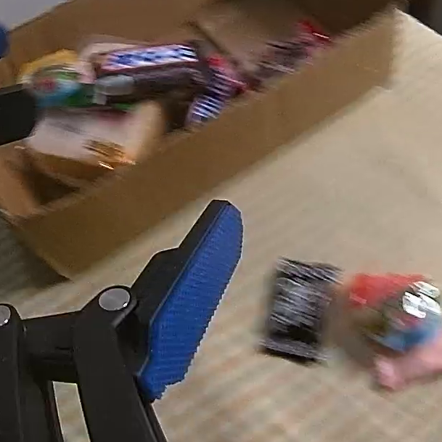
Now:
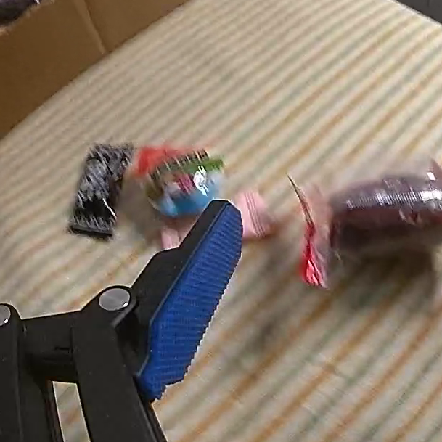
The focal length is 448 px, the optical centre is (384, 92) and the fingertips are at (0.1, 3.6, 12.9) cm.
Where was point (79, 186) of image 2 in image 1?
[272, 305]
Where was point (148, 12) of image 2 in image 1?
[325, 109]
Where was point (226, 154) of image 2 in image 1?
[436, 283]
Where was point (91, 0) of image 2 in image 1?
[283, 104]
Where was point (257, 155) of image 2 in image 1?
out of view
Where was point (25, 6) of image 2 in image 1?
[180, 84]
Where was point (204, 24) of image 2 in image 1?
[385, 128]
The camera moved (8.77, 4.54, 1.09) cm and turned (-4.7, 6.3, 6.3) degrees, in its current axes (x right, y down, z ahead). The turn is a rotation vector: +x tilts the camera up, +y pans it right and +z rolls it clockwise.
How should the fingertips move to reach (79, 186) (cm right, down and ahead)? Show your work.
In image 1: (272, 305)
Lens distortion: too large to triangulate
Depth by eye ≈ 17.7 cm
Right of the camera ≈ -14.8 cm
Down from the camera ≈ 4.6 cm
Offset = (right, down, depth) - fingertips = (-14.8, 4.6, 17.7) - (0.1, 3.6, 12.9) = (-14.9, 1.0, 4.8) cm
If I closed now, would that point be between the fingertips? no
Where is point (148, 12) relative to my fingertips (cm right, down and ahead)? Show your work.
In image 1: (325, 109)
Lens distortion: too large to triangulate
Depth by eye ≈ 25.5 cm
Right of the camera ≈ -15.1 cm
Down from the camera ≈ -5.1 cm
Offset = (right, down, depth) - fingertips = (-15.1, -5.1, 25.5) - (0.1, 3.6, 12.9) = (-15.2, -8.7, 12.6) cm
If I closed now, would that point be between the fingertips? no
